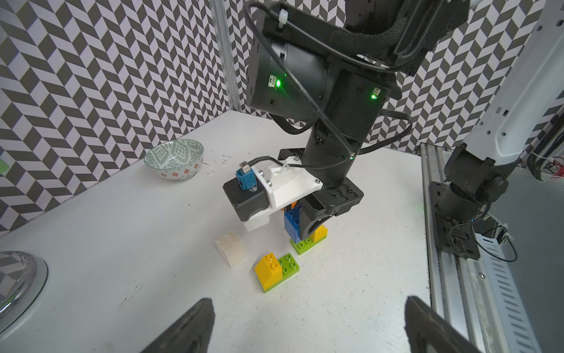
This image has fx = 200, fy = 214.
Compute the depth of the yellow brick at [269, 269] in camera coordinates.
A. 282 millimetres
B. 459 millimetres
Answer:
A
I'm curious how wide the yellow brick at [269, 269] is.
A. 86 millimetres
B. 39 millimetres
Answer:
B
